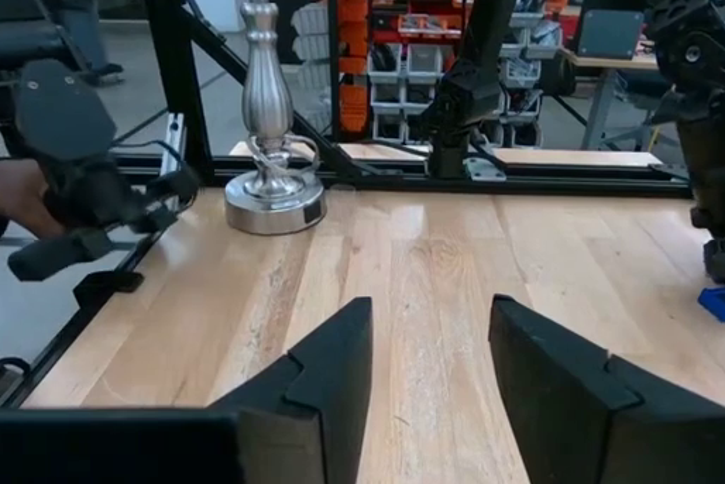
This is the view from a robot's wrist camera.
how far from the blue block at x=717, y=297 are the gripper tips right now
A. 449 mm
B. 926 mm
C. 645 mm
=> A. 449 mm
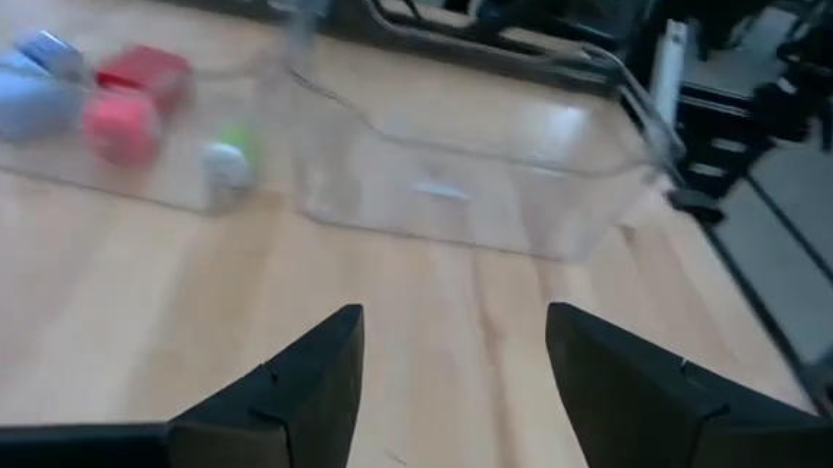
how far from the light blue block at x=28, y=107 are the gripper tips right now
A. 338 mm
B. 203 mm
=> A. 338 mm
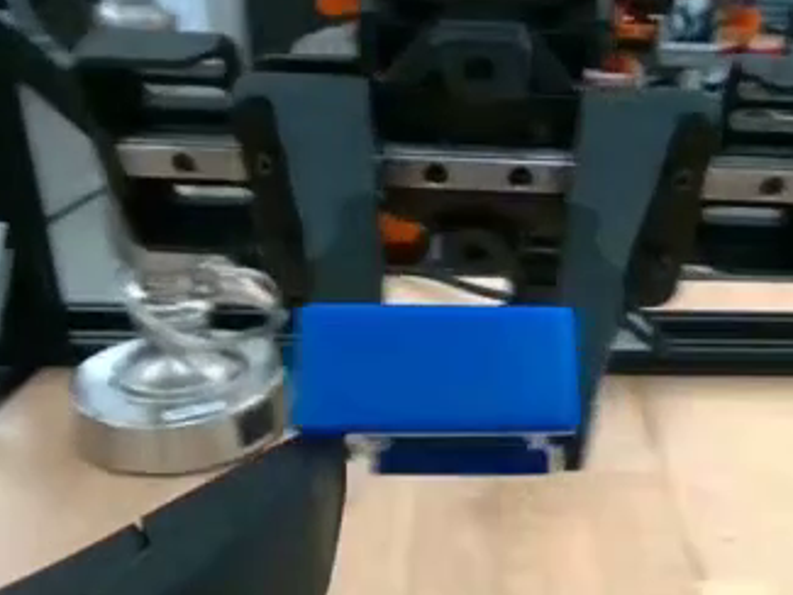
how far from the blue block at x=408, y=369 are the gripper tips right now
A. 58 mm
B. 27 mm
C. 86 mm
D. 39 mm
=> B. 27 mm
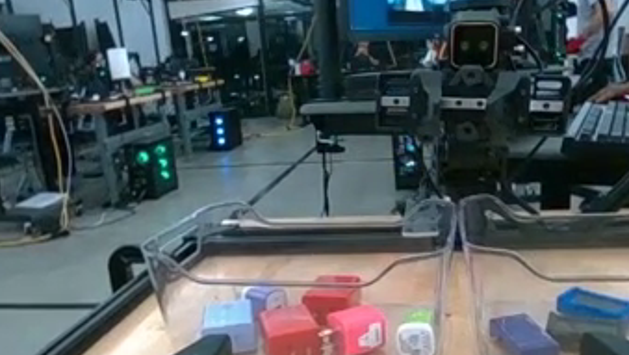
how far from the red block at x=292, y=337 are the gripper tips right now
A. 386 mm
B. 621 mm
=> A. 386 mm
